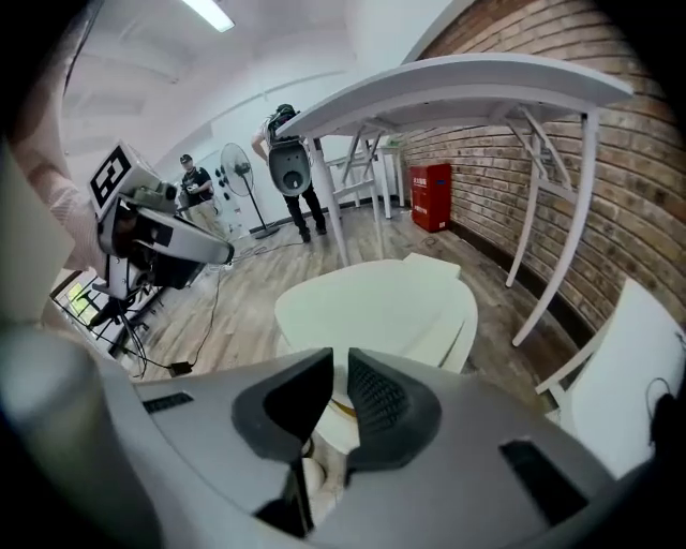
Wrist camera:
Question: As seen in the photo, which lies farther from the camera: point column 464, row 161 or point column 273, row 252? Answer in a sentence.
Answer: I think point column 273, row 252.

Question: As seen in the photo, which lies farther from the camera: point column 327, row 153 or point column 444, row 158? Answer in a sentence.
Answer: I think point column 327, row 153.

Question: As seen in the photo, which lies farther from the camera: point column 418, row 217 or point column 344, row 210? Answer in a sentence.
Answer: I think point column 344, row 210.

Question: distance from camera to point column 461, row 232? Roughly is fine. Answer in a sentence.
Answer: It's roughly 1.0 meters from the lens.

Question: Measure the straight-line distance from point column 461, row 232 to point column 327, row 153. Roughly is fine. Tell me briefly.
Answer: ~2.1 meters

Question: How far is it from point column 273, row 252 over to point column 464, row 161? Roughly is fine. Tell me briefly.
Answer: Close to 1.9 meters.

